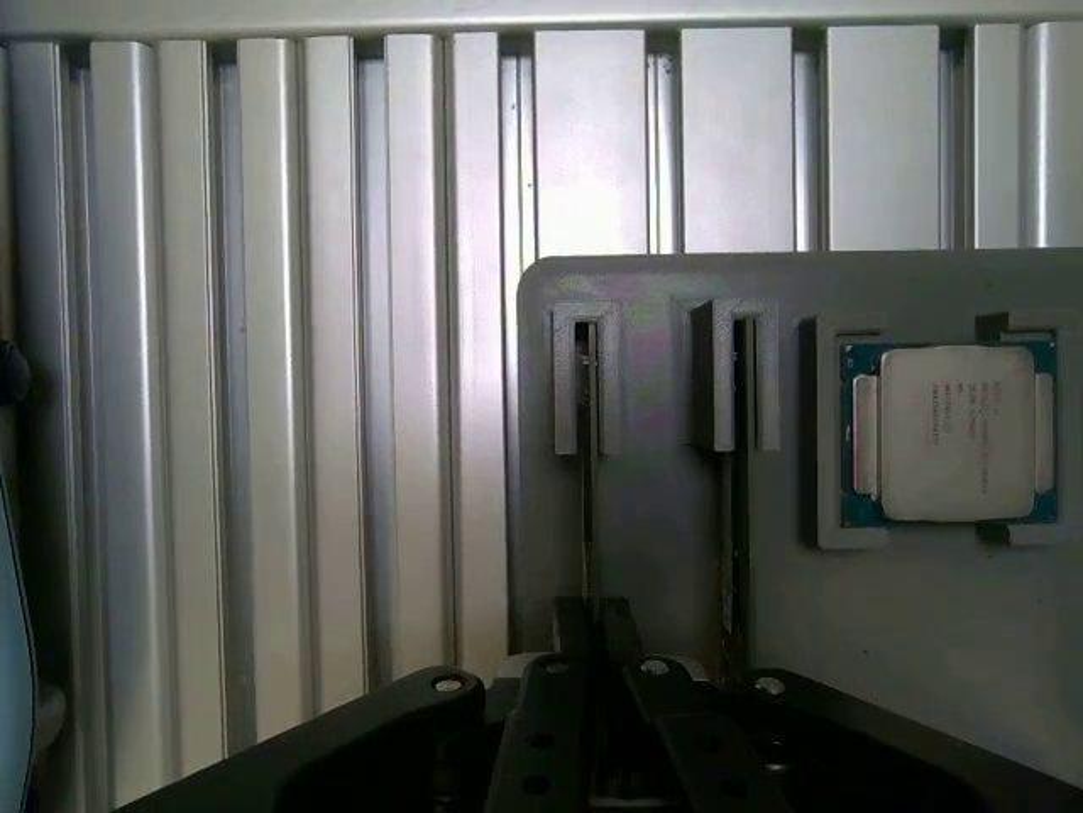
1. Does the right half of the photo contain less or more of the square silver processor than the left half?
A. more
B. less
A.
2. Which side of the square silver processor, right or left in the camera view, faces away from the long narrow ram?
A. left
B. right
B.
